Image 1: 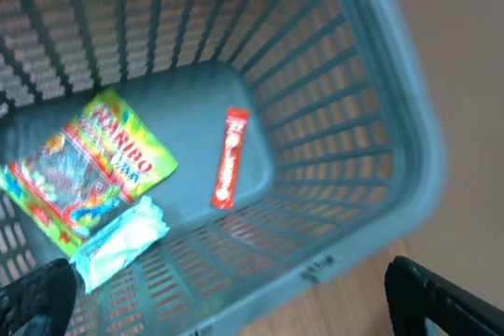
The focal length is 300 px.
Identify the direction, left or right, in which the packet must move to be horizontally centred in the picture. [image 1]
right
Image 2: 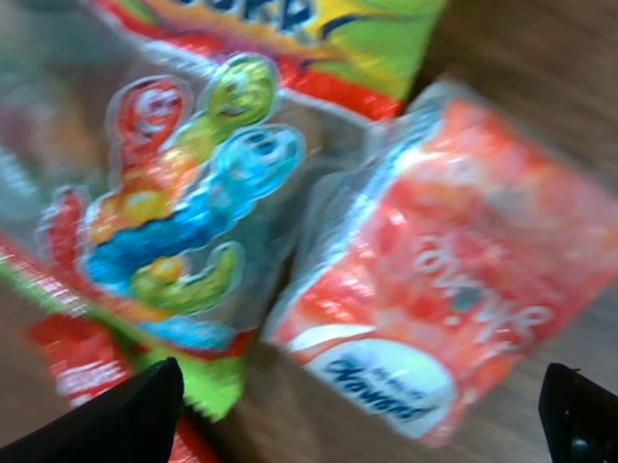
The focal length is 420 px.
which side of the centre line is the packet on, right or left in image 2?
right
